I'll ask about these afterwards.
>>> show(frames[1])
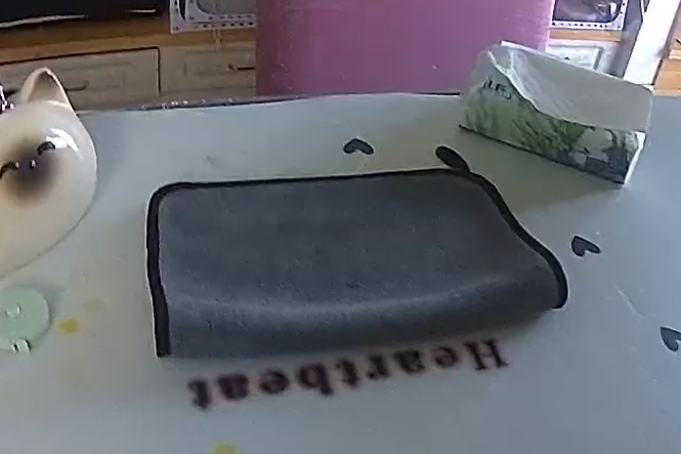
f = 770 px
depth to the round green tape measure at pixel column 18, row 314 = 48.7 cm
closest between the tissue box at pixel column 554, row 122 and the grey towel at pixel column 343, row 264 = The grey towel
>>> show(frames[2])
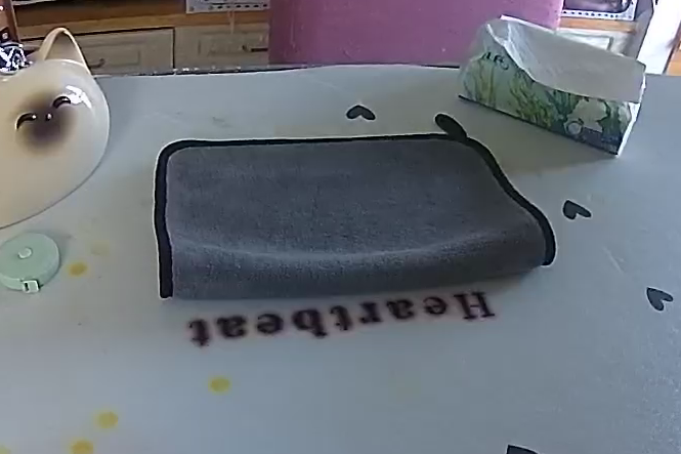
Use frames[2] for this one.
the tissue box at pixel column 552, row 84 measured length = 17.4 cm
